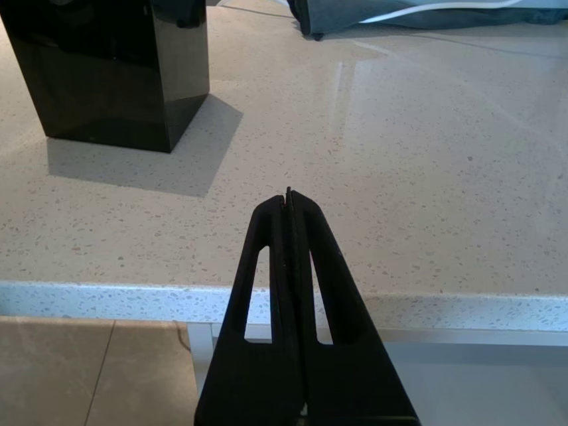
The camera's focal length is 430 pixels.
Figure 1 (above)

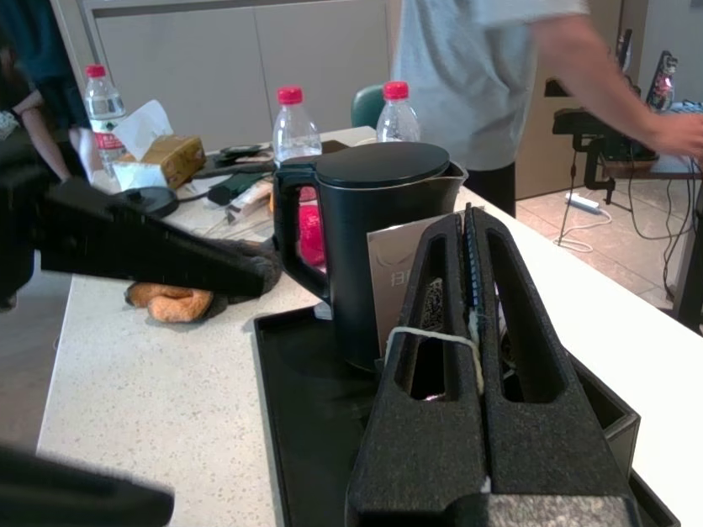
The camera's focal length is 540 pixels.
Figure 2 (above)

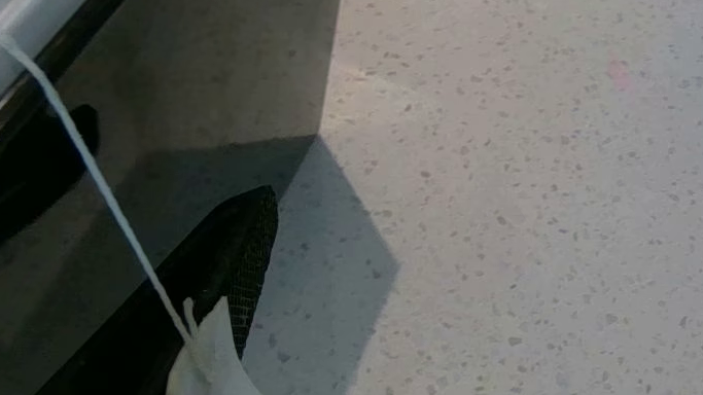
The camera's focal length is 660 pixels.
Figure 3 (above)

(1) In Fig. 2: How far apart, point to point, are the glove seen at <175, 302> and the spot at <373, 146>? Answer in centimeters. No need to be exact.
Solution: Close to 29 cm.
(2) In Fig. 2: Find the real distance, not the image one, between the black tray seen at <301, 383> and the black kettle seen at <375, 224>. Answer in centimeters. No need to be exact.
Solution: I'd say 18 cm.
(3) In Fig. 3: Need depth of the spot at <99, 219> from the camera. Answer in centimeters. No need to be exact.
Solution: It's roughly 11 cm from the lens.
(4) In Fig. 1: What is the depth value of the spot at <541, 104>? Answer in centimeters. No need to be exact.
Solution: Roughly 50 cm.
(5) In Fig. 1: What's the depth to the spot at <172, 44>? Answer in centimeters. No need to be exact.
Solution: 35 cm or so.
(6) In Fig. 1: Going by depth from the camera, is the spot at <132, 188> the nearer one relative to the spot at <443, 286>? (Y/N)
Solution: N
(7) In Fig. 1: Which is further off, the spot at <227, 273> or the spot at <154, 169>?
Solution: Looks like the spot at <154, 169>.
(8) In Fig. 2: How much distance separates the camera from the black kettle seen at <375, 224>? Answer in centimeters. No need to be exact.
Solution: 44 cm.
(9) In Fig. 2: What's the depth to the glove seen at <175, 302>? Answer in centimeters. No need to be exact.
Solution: 63 cm or so.
